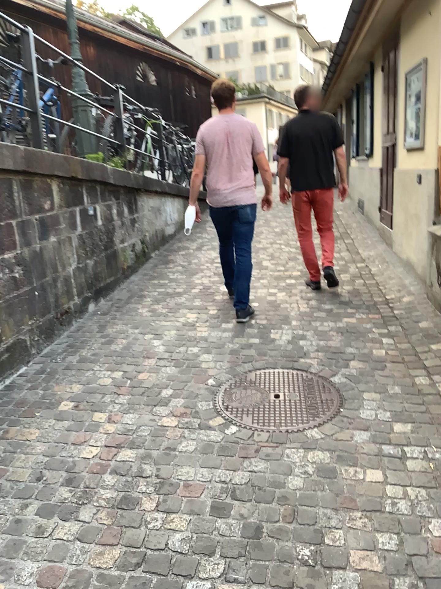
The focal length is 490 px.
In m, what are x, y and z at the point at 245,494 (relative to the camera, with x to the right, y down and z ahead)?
(0.10, 0.85, 2.08)

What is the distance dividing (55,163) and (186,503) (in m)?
2.79

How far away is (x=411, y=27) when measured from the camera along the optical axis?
14.8 ft

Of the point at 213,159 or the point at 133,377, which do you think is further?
the point at 213,159

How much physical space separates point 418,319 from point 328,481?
205 cm

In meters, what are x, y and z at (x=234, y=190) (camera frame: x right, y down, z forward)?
(0.10, -0.80, 3.85)

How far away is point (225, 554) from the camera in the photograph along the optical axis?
178cm

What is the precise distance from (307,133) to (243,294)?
1.52 meters

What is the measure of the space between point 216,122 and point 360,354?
207 cm

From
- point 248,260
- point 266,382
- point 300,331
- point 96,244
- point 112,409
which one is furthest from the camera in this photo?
point 96,244

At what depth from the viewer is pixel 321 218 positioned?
14.6 feet

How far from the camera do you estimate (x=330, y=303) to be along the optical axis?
4.26 metres

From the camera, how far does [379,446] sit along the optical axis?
91.9 inches

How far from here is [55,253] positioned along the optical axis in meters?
3.86

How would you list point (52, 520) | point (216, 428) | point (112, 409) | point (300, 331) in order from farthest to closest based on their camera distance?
point (300, 331), point (112, 409), point (216, 428), point (52, 520)

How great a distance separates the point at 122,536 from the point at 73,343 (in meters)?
2.09

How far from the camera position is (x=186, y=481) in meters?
2.19

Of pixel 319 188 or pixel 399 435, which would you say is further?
pixel 319 188

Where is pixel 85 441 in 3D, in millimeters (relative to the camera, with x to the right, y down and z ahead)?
(-698, 761, 2510)

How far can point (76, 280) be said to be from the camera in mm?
4227

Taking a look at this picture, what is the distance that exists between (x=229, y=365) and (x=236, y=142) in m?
1.73

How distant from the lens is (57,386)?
311 cm
